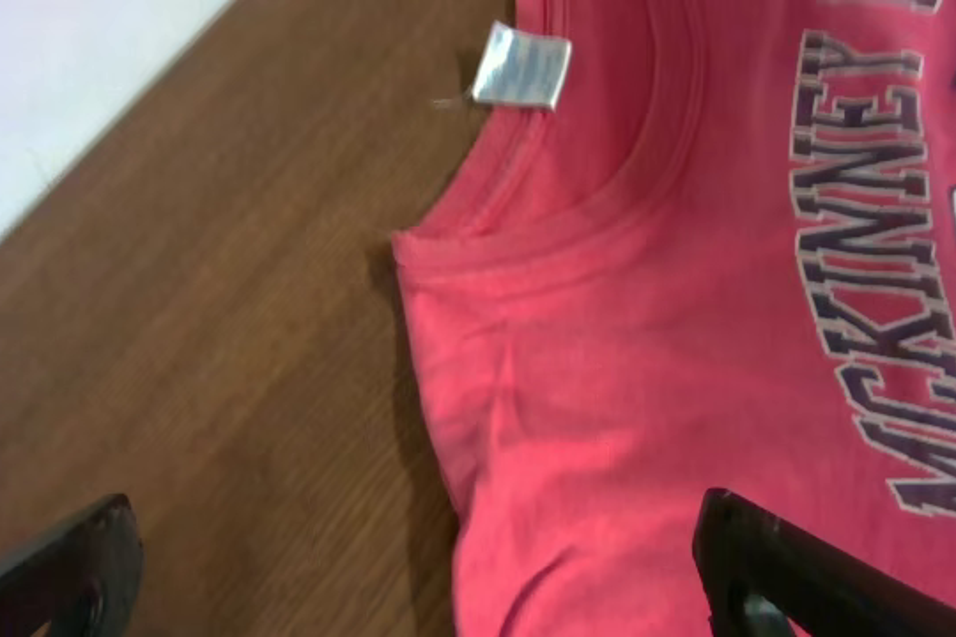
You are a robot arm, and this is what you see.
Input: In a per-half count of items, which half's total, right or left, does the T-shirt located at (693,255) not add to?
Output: Left
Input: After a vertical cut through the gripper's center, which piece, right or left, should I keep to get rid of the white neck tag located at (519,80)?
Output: Left
